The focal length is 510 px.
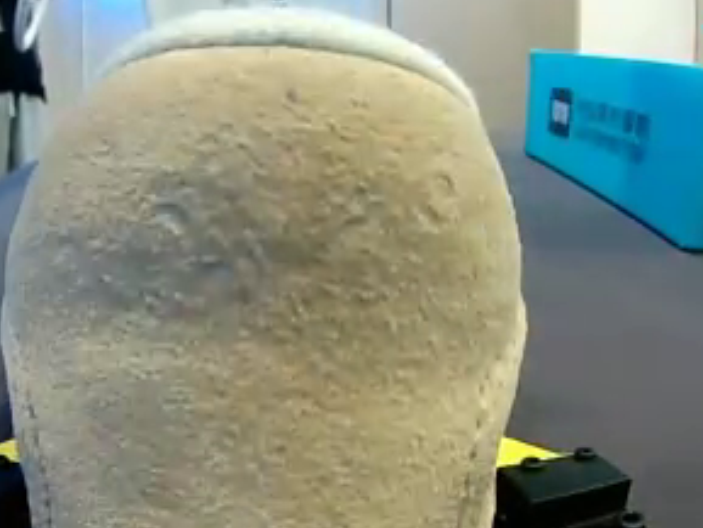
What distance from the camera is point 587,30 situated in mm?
1447

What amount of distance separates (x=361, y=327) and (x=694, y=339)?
0.824 feet

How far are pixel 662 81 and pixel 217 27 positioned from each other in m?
0.432

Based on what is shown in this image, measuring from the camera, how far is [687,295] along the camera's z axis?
0.276 meters

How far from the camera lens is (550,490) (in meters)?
0.076

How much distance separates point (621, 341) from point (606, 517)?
0.178 m

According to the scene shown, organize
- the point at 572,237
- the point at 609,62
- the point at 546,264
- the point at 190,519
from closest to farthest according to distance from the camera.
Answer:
the point at 190,519, the point at 546,264, the point at 572,237, the point at 609,62

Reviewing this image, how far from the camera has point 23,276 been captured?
0.057 metres

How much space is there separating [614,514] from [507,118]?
179.8 centimetres

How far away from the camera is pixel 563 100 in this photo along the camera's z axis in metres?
0.544

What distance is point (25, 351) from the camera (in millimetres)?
56

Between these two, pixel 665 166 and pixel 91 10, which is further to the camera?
pixel 91 10

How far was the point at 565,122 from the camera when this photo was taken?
21.44 inches

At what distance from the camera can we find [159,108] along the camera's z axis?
0.180ft

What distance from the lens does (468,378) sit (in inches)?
2.53

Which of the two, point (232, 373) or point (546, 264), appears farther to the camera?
point (546, 264)

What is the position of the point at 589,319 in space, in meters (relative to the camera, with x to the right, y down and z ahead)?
(0.126, 0.030, 0.247)

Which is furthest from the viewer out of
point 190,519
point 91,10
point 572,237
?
point 91,10

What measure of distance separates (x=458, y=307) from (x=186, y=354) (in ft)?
0.109

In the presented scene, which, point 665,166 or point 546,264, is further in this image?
point 665,166

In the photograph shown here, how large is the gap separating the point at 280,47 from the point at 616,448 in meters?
0.173

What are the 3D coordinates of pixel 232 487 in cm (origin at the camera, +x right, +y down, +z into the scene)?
(-1.3, 2.6, 5.4)

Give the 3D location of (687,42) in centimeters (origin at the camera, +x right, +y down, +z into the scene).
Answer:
(144.0, -86.8, 165.0)
